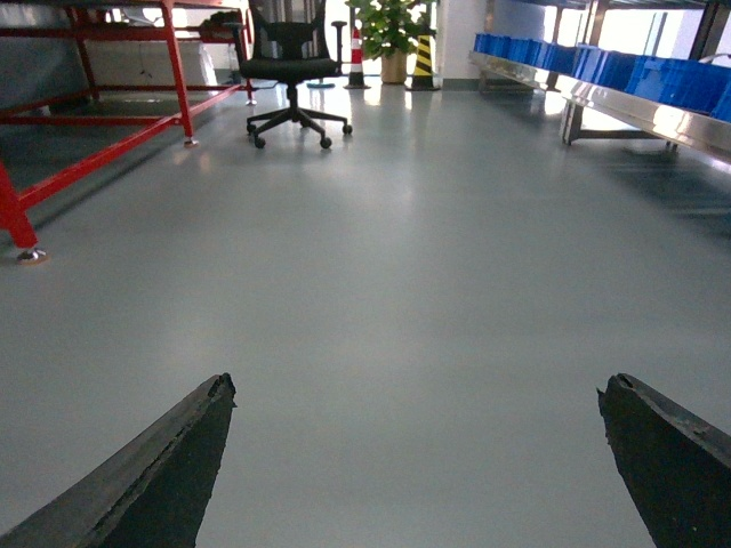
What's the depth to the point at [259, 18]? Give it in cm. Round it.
From where the picture was taken, the point at [259, 18] is about 259 centimeters away.
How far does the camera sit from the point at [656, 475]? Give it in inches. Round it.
The range from the camera to the point at [656, 475] is 3 inches.
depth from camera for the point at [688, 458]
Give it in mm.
In camera coordinates, the point at [688, 458] has a depth of 74 millimeters.
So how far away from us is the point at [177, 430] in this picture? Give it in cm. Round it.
The distance from the camera to the point at [177, 430] is 8 centimeters.
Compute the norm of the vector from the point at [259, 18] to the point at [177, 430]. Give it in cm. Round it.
The estimated distance from the point at [177, 430] to the point at [259, 18] is 301 centimeters.
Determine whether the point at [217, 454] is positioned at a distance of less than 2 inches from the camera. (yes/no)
No
